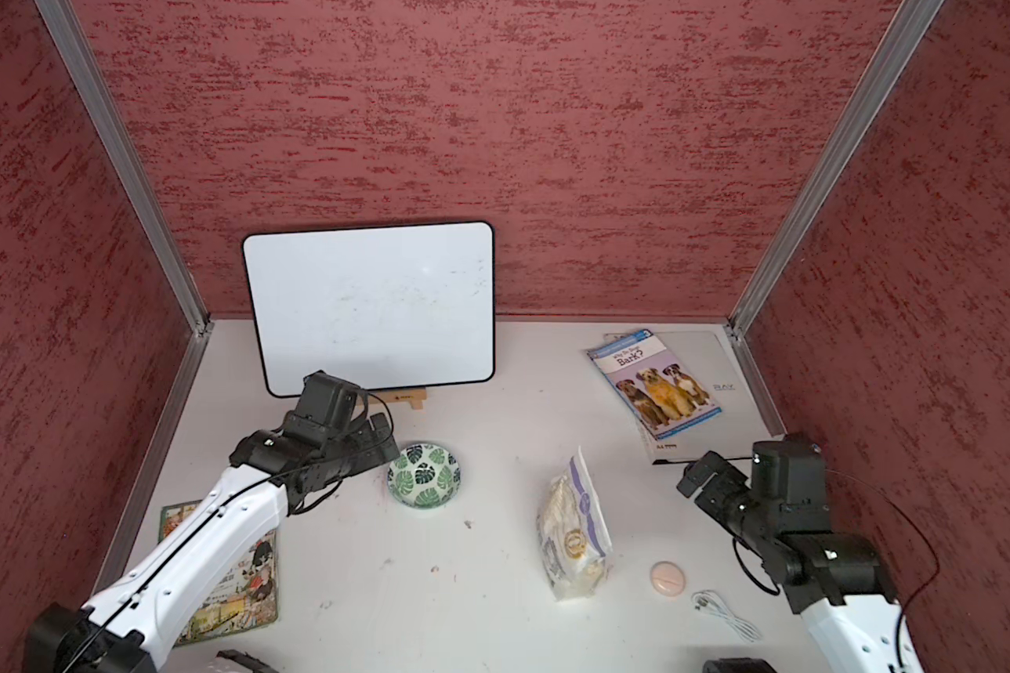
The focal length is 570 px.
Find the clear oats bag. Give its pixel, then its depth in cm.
(576, 543), 76.7 cm
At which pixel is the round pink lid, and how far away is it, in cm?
(667, 577), 87.1 cm
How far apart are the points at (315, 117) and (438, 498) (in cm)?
65.7
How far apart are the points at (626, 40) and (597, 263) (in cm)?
42.7
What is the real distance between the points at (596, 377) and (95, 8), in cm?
100.6
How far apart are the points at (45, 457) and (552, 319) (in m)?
0.964
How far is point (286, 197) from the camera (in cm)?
104.5
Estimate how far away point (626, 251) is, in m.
1.134
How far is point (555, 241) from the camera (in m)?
1.121
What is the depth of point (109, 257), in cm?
95.0
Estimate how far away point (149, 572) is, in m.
0.452
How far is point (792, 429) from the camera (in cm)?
110.5
